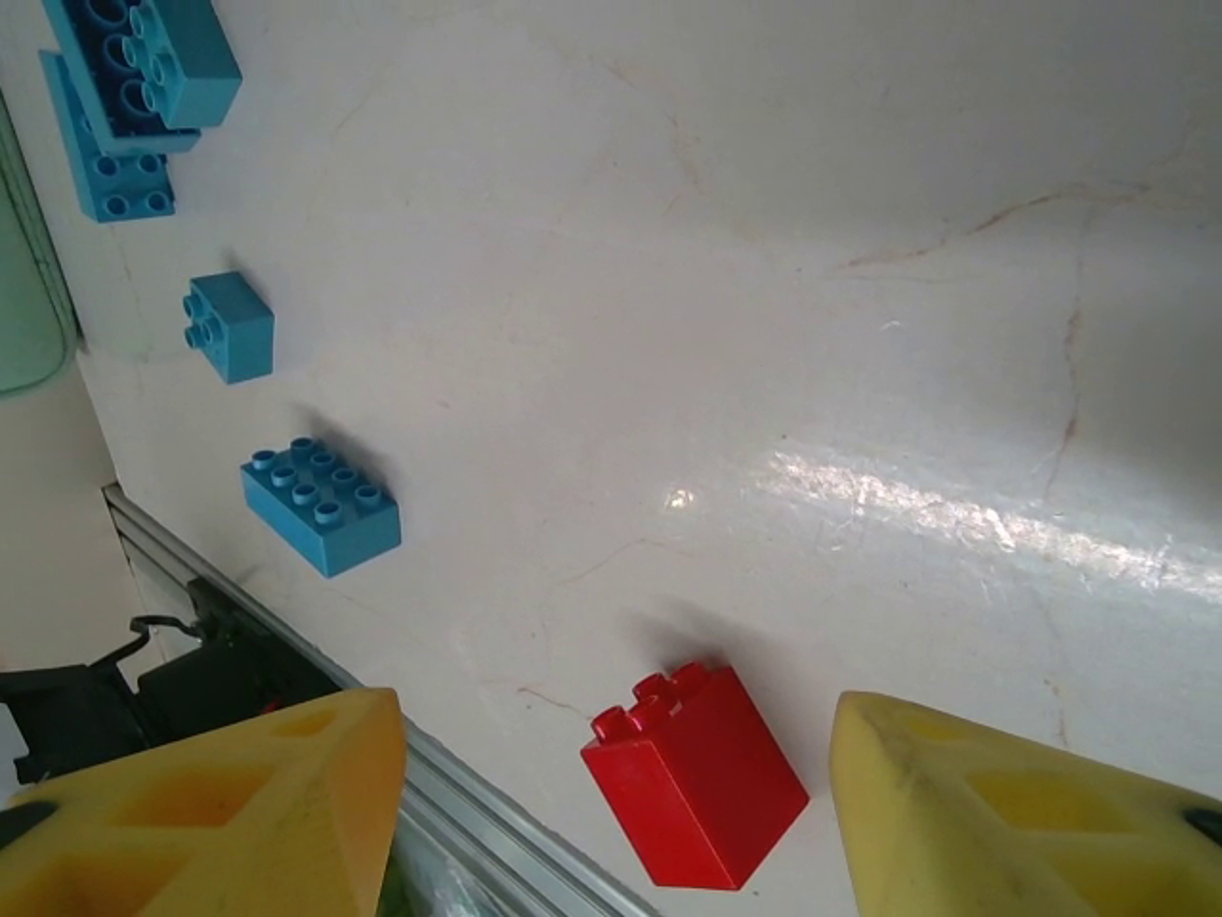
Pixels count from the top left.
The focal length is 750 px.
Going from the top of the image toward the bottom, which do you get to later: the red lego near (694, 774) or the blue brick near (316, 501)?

The red lego.

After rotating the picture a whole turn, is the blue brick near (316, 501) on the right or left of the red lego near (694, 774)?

Left.

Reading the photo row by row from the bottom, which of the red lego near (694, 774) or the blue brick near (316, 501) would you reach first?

The red lego.

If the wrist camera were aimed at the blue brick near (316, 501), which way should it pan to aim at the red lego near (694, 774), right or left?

Right.

